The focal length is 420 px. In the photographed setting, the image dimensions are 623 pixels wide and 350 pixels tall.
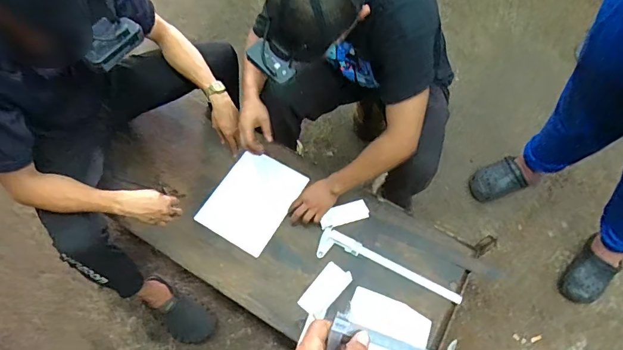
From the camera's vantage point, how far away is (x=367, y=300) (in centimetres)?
108.6

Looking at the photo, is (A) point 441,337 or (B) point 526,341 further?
(B) point 526,341

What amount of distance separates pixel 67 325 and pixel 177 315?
0.386 m

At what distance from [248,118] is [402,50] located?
39.9cm

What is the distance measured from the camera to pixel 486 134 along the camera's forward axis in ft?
5.554

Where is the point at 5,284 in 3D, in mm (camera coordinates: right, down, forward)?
(-1029, 367, 1397)

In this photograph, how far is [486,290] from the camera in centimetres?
140.8

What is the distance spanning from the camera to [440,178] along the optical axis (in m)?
1.580

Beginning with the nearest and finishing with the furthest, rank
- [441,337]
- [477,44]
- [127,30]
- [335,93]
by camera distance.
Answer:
[127,30]
[441,337]
[335,93]
[477,44]

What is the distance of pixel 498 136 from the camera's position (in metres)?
1.686

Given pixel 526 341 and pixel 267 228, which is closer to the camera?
pixel 267 228

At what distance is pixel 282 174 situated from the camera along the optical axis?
126.8cm

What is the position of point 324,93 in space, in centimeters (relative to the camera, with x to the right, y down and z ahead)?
(4.0, -24.1, 123.4)

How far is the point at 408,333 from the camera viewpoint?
1070 millimetres

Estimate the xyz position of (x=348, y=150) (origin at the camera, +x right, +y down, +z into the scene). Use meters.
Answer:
(0.149, -0.097, 1.670)

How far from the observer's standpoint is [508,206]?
5.023ft

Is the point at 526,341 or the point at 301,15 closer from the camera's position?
the point at 301,15

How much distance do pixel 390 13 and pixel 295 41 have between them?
24.2 cm

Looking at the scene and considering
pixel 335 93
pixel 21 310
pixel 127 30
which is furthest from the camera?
pixel 21 310

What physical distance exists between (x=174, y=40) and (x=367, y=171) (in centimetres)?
60.5

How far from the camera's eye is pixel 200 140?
1359 millimetres

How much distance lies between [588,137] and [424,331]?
0.704 m

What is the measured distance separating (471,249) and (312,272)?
45.1cm
